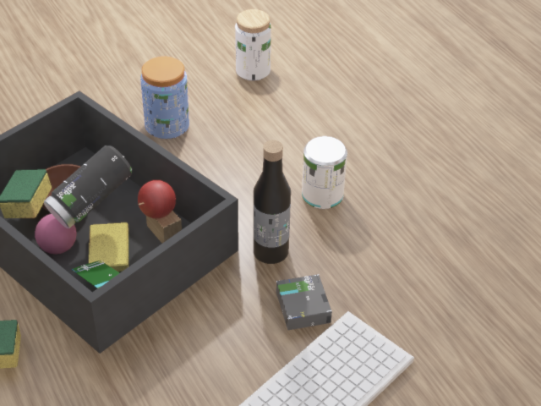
The range from the camera to the can at column 324, row 172 is 6 ft.
Comparing the point at column 177, row 151 with the box at column 303, row 302, the object at greater depth is the point at column 177, row 151.
Measured from the camera, the point at column 334, row 152 is 6 ft away.
In this image, the depth of the point at column 36, row 167 is roughly 6 ft.
The estimated depth of the jar at column 88, row 186 from the camera is 5 ft.
